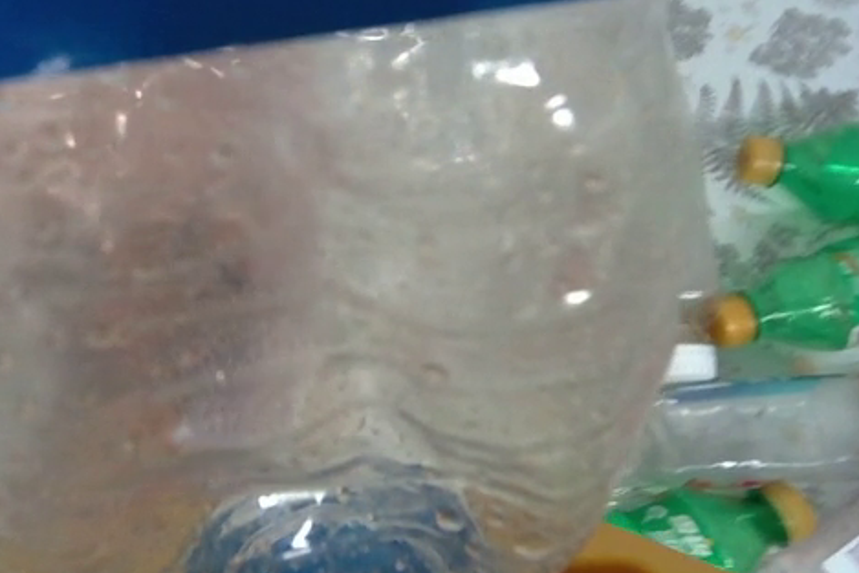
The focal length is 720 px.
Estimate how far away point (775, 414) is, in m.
0.40
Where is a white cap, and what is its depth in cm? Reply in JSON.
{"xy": [693, 361], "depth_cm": 39.7}
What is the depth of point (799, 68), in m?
0.51
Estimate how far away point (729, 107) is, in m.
0.50
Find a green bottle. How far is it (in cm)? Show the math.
Pixel: (852, 172)
Edge pixels: (827, 130), (827, 220)
Span in pixels = 220 - 130 = 90 px
True span ~ 5.5 cm
Distance from the camera = focal length * true span / span in pixels = 720 * 5.5 / 90 = 44.0 cm
